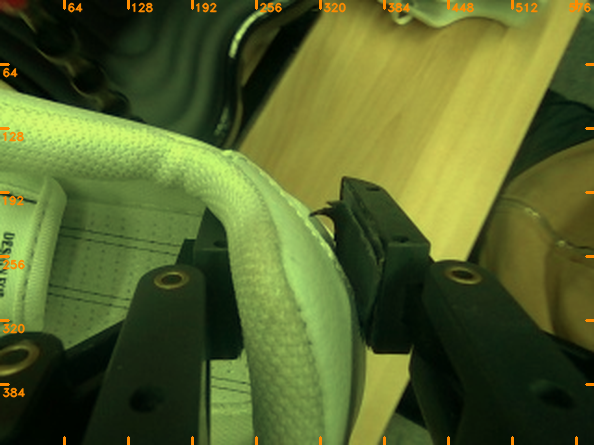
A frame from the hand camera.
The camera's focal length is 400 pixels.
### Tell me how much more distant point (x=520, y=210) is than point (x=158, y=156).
0.337m

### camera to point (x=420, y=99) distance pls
0.430m

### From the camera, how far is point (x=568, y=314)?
0.386m

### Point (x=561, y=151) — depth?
0.487m

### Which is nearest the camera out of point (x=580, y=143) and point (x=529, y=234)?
point (x=529, y=234)

